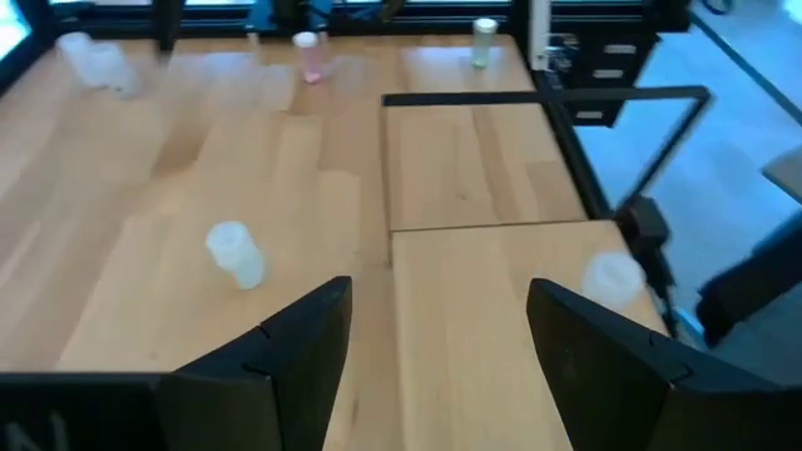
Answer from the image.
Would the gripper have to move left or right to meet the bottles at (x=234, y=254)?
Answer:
The answer is left.
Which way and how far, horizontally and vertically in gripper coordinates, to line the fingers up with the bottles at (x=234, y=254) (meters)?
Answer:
Shift 0.148 m to the left and 0.075 m down.
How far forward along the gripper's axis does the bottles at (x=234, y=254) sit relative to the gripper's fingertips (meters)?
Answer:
Approximately 0.203 m.
